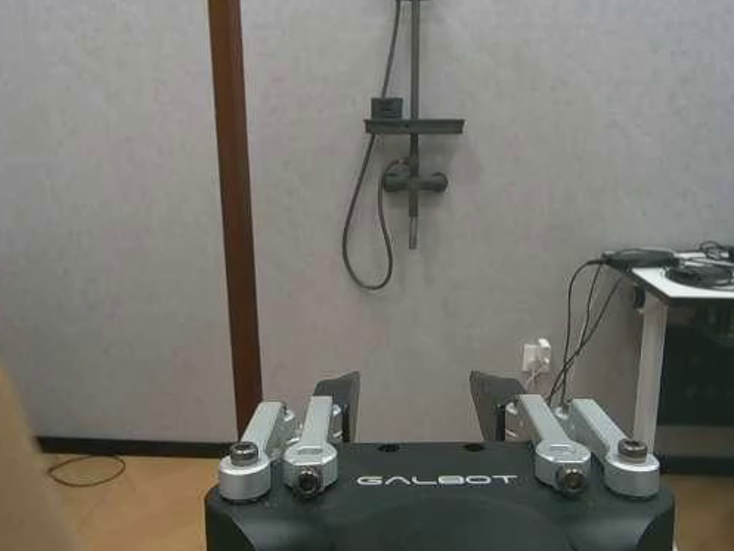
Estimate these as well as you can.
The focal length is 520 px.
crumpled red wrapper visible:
no
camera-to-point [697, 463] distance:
1.57 m
